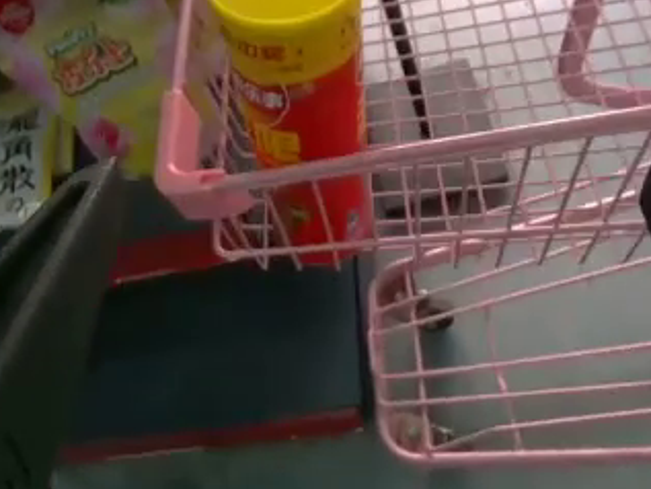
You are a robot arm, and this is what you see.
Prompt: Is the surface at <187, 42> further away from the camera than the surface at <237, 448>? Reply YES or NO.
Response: NO

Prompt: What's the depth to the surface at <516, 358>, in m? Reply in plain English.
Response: Along the camera's viewing axis, the surface at <516, 358> is 0.992 m out.

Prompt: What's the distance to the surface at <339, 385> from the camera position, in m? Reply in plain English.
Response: Measured from the camera, the surface at <339, 385> is 0.919 m away.

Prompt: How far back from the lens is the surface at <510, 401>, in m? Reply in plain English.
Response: The surface at <510, 401> lies at roughly 0.948 m from the camera.

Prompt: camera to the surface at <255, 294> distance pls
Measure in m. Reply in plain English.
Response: The estimated depth of the surface at <255, 294> from the camera is 1.019 m.

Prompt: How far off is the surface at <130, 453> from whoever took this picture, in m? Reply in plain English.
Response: From the viewpoint of this photo, the surface at <130, 453> is 1.007 m away.

